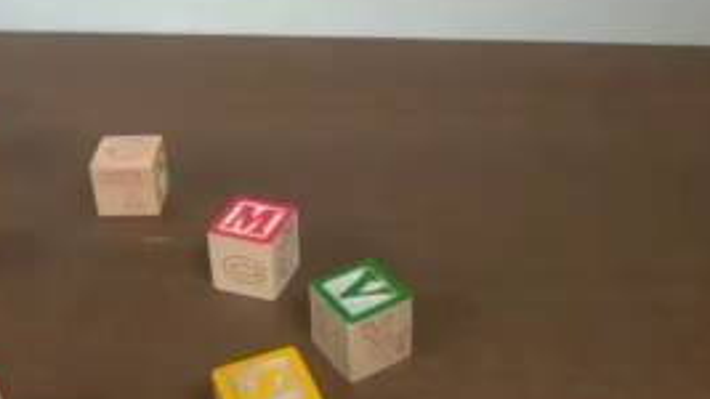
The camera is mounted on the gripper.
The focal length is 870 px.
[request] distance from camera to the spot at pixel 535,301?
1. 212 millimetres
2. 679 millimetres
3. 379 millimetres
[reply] 3
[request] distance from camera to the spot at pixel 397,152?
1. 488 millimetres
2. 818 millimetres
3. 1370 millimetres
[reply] 1
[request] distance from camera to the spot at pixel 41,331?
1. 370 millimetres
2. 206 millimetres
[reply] 1
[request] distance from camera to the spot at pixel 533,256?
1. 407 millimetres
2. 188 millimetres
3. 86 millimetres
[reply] 1
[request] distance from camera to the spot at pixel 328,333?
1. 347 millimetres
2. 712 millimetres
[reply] 1
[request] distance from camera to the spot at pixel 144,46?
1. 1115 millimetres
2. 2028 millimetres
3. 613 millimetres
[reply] 3
